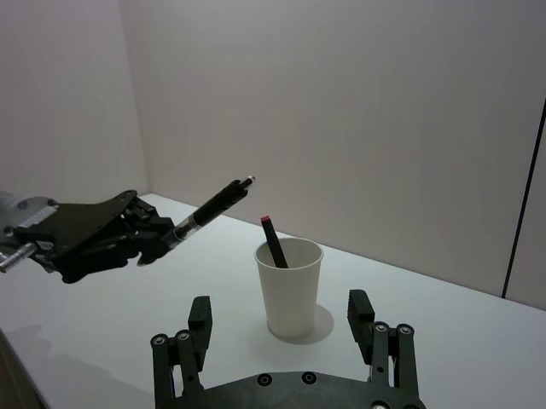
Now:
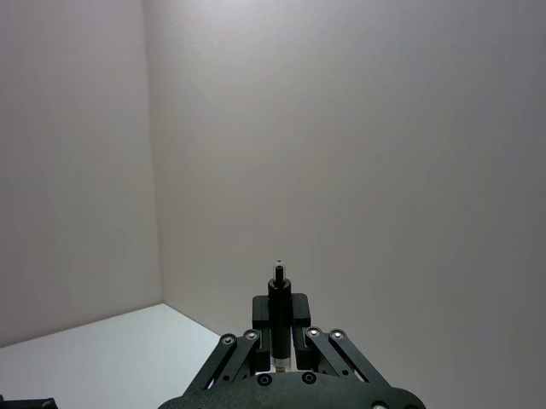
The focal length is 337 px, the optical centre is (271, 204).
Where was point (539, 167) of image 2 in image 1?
[493, 34]
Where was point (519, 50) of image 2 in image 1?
out of view
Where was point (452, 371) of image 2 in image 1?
[413, 202]
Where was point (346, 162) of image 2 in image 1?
[337, 38]
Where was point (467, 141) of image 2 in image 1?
[442, 15]
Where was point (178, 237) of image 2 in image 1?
[164, 126]
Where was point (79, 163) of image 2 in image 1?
[53, 48]
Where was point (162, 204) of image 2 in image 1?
[142, 95]
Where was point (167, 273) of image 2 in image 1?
[154, 164]
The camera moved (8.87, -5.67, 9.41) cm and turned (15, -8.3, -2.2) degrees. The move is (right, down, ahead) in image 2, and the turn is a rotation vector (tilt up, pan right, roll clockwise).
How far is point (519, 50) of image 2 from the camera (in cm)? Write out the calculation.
Match in image 1: out of view, so can't triangulate
Depth ≈ 32.6 cm
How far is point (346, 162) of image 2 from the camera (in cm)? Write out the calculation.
Match in image 1: (337, 38)
Lens distortion: small
Corrected for the turn = (337, 38) rotated by (-15, 8.3, 2.2) degrees = (386, 136)
Disparity in x = 386 - 346 = 40 px
Pixels from centre = 386 - 271 = 115 px
Depth = (focal length × move right - pixels from centre × move ahead) / disparity = (337 × 8.87 - 115 × 9.41) / 40 = (2989.19 - 1082.15) / 40 = 1907.04 / 40 = 47.7 cm
